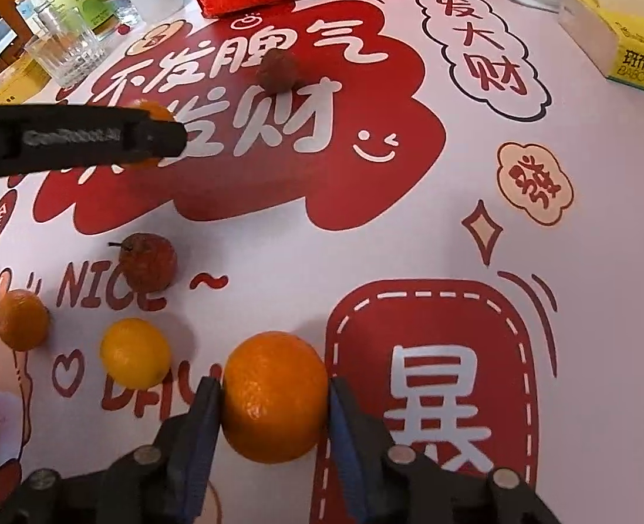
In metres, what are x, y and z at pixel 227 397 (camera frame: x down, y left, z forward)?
(0.044, 0.030, 0.108)

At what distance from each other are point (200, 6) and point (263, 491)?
43.1 centimetres

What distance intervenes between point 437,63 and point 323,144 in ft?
0.389

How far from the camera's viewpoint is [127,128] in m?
0.095

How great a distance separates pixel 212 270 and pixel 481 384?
141 millimetres

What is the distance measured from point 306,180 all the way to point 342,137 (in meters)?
0.037

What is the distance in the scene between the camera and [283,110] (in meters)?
0.224

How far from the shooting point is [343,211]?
0.599 ft

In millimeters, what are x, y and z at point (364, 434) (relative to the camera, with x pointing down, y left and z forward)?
(45, -13, 88)

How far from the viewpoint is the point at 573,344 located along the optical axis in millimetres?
136

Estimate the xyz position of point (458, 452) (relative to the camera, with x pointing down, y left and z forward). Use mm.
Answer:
(76, -59, 126)

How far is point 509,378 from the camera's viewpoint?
0.135 metres

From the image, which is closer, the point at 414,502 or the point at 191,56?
the point at 414,502

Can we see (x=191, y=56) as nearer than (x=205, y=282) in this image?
No

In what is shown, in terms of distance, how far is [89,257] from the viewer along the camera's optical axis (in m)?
0.200

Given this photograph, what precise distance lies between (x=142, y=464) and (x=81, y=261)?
0.609 feet

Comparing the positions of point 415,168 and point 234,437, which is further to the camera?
point 415,168

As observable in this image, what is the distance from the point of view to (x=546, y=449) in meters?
0.118

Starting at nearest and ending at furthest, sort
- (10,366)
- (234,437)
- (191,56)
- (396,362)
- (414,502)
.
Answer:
(414,502), (234,437), (396,362), (10,366), (191,56)

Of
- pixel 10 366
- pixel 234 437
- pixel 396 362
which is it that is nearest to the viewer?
pixel 234 437

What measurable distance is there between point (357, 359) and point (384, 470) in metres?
0.076

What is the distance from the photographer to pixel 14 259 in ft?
0.712

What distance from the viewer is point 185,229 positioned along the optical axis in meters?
0.194
